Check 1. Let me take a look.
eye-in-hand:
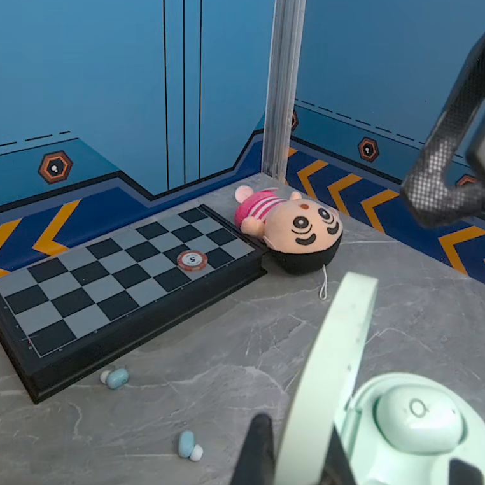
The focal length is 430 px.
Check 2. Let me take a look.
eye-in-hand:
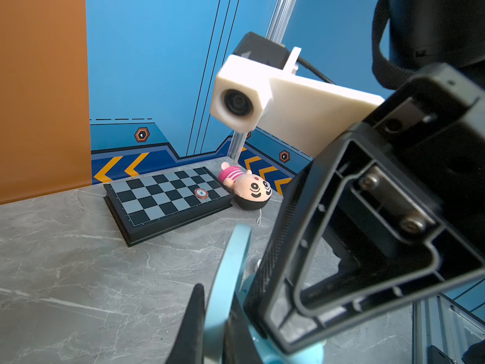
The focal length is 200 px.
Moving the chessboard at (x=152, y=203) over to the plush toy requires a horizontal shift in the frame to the right.
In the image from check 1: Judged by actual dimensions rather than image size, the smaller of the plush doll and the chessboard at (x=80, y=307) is the plush doll.
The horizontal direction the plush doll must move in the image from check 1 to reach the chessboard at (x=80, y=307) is left.
